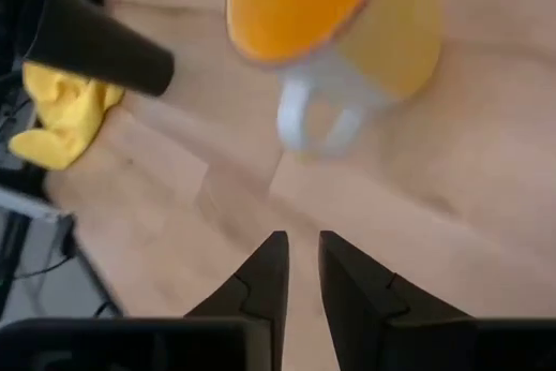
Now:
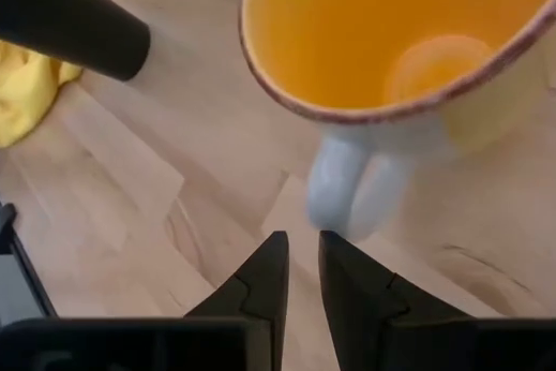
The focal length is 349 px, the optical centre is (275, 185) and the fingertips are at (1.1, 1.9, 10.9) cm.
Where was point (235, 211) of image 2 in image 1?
[247, 183]
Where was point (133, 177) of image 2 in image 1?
[168, 172]
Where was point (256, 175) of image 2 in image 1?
[261, 151]
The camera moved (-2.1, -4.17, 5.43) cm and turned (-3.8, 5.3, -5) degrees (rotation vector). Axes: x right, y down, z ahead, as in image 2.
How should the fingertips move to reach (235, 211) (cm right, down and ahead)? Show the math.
In image 1: (247, 183)
Lens distortion: small
Corrected for the turn = (247, 183) rotated by (3.8, -5.3, 5) degrees = (215, 156)
Parallax in y = 156 - 211 = -55 px
Pixels from centre = 156 - 185 = -29 px
Depth = (focal length * move down - pixels from centre * move ahead) / parallax = (349 * (-4.17) - (-29) * 5.43) / (-55) = (-1455.33 - (-157.47)) / (-55) = -1297.86 / (-55) = 23.6 cm
Right of the camera = (x - centre x) * depth / focal length = (235 - 275) * 23.6 / 349 = -2.7 cm
Down from the camera = (y - centre y) * depth / focal length = (211 - 185) * 23.6 / 349 = 1.8 cm
Offset = (right, down, depth) - fingertips = (-2.7, 1.8, 23.6) - (1.1, 1.9, 10.9) = (-3.8, -0.1, 12.7) cm
Between the fingers? no
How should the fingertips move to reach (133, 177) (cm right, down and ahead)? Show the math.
In image 1: (168, 172)
Lens distortion: small
Corrected for the turn = (168, 172) rotated by (3.8, -5.3, 5) degrees = (134, 137)
Parallax in y = 137 - 177 = -40 px
Pixels from centre = 137 - 185 = -48 px
Depth = (focal length * move down - pixels from centre * move ahead) / parallax = (349 * (-4.17) - (-48) * 5.43) / (-40) = (-1455.33 - (-260.64)) / (-40) = -1194.69 / (-40) = 29.9 cm
Right of the camera = (x - centre x) * depth / focal length = (133 - 275) * 29.9 / 349 = -12.2 cm
Down from the camera = (y - centre y) * depth / focal length = (177 - 185) * 29.9 / 349 = -0.7 cm
Offset = (right, down, depth) - fingertips = (-12.2, -0.7, 29.9) - (1.1, 1.9, 10.9) = (-13.3, -2.6, 19.0) cm
Between the fingers? no
